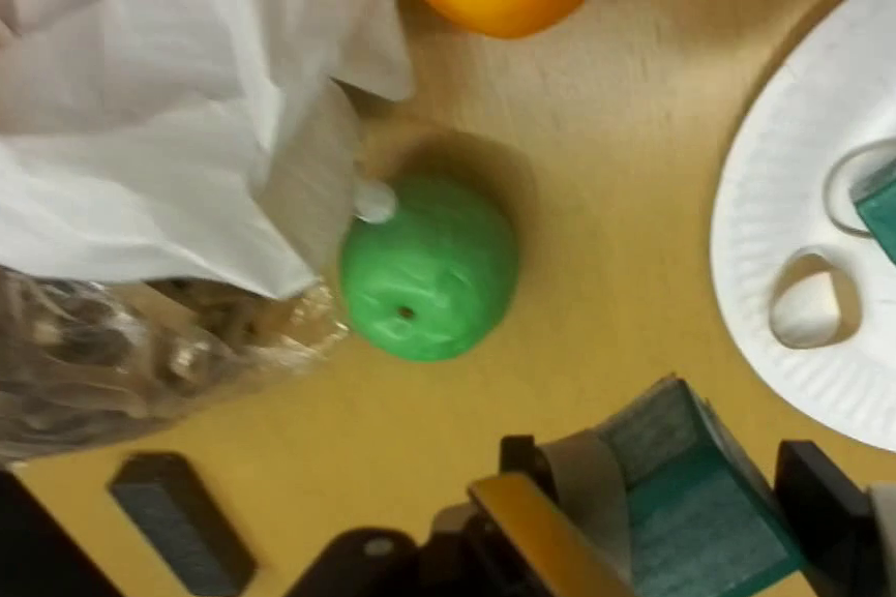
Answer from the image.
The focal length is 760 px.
Query: What's the z-distance of the green block @ x=715, y=549 from the camera? Use a full sentence.
Result: The green block @ x=715, y=549 appears at a camera distance of 14.6 centimeters.
Query: Measure the width of the dark bar @ x=182, y=527 from the image. Use a full sentence.
Result: The physical width of the dark bar @ x=182, y=527 comes out to 6.1 centimeters.
Query: Would you say the green fruit @ x=430, y=273 or the dark bar @ x=182, y=527 is farther from the camera? Use a full sentence.
Result: Of the green fruit @ x=430, y=273 and the dark bar @ x=182, y=527, the one farther from the camera is the dark bar.
Query: What's your best estimate of how long the dark bar @ x=182, y=527 is? Use a full sentence.
Result: Judging from the image, the dark bar @ x=182, y=527 is about 13.8 centimeters long.
Query: Please give distance of the dark bar @ x=182, y=527 from the green block @ x=715, y=549. Use a full sentence.
Result: The direct distance between the dark bar @ x=182, y=527 and the green block @ x=715, y=549 works out to 50.5 centimeters.
